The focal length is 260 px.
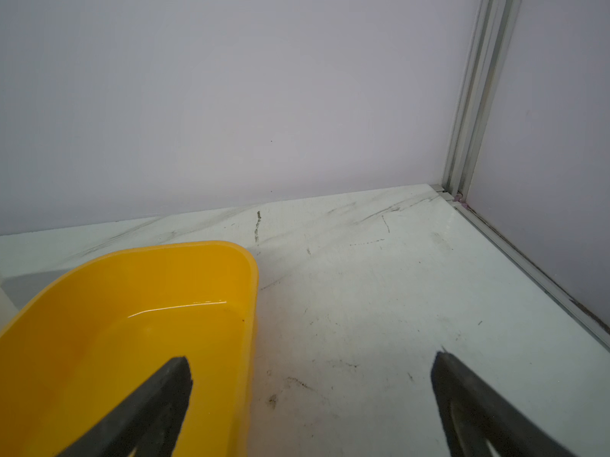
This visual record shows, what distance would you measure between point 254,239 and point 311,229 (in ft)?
0.247

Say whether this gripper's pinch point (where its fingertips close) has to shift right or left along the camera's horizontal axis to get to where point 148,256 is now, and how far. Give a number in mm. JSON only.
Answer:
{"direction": "left", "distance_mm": 137}

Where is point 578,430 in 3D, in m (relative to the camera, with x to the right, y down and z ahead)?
(0.169, 0.117, 0.160)

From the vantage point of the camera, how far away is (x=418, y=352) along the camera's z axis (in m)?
0.206

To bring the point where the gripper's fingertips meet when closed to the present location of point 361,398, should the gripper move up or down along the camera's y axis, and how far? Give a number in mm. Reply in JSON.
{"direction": "down", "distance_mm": 64}

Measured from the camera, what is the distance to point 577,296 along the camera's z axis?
28.1cm

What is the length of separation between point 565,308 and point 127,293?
15.37 inches

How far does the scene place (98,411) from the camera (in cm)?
18.6

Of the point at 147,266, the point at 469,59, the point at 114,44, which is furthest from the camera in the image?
the point at 469,59

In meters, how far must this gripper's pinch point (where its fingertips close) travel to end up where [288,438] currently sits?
0.108

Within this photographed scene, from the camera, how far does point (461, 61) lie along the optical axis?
352 mm

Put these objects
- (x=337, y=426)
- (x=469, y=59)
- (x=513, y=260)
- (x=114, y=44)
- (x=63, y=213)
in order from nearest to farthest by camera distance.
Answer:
(x=337, y=426), (x=513, y=260), (x=114, y=44), (x=469, y=59), (x=63, y=213)

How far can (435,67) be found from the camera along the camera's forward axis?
13.90 inches

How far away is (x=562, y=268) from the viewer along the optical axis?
0.294 metres

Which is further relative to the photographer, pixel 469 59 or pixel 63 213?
pixel 63 213

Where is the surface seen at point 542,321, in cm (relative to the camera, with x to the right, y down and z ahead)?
(20.2, 7.4, 21.8)

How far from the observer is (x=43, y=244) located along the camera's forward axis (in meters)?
0.362

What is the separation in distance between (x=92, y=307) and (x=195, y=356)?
0.317 feet

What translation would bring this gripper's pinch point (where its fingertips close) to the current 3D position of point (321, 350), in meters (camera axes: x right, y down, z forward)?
(0.014, 0.045, 0.117)

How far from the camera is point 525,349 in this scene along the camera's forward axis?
0.659 feet

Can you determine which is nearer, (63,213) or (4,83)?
(4,83)

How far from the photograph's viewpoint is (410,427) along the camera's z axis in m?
0.168

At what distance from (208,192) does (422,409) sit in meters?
0.377

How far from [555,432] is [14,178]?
0.644 meters

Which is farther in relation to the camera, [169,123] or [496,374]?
[169,123]

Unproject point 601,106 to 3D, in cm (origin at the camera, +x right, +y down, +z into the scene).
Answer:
(27.9, -10.8, 23.4)

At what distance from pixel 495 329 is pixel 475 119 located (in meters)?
0.295
